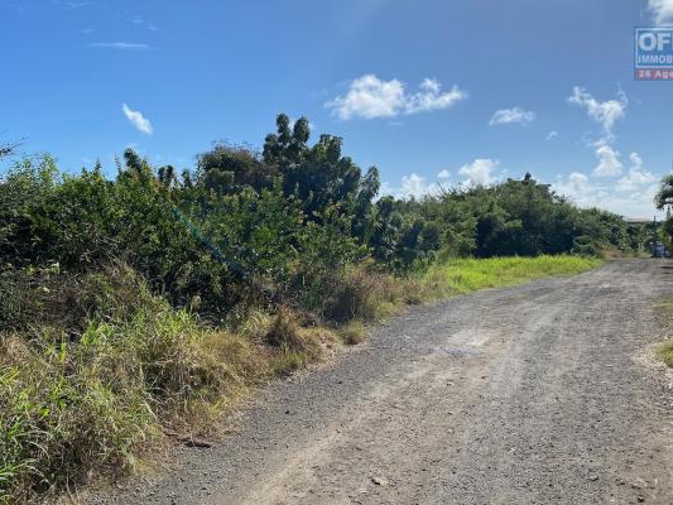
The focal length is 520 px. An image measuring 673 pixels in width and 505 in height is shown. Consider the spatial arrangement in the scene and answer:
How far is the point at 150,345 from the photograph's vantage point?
5118 millimetres

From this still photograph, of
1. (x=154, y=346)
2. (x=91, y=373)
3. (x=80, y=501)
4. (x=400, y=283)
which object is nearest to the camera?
(x=80, y=501)

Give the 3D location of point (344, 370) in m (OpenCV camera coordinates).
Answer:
(0.10, 1.50, 6.55)

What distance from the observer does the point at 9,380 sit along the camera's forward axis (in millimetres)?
3955

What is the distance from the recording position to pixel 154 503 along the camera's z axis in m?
3.49

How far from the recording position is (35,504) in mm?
3397

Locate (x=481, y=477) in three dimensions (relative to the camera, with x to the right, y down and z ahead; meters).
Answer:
(1.04, 1.61, 3.67)

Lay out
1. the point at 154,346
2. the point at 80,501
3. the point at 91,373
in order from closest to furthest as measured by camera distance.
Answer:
the point at 80,501 → the point at 91,373 → the point at 154,346

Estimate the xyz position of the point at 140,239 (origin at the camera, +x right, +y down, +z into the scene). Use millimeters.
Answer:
(-2550, -172, 6743)

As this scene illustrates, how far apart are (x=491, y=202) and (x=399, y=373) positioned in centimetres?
2568

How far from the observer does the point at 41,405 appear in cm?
381

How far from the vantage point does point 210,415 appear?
4767 mm

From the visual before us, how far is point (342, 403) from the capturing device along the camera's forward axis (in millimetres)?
5324

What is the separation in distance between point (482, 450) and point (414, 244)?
33.7 feet

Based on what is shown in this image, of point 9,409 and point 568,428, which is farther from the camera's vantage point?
point 568,428

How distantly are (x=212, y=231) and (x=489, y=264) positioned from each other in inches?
655

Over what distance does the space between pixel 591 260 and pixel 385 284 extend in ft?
77.8

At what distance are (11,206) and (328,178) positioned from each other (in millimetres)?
7605

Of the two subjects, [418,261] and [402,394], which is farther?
[418,261]

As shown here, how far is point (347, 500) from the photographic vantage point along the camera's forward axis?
3.43 metres

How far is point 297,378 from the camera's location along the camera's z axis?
20.3ft

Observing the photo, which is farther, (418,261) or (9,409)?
(418,261)

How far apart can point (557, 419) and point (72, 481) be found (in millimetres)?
4006
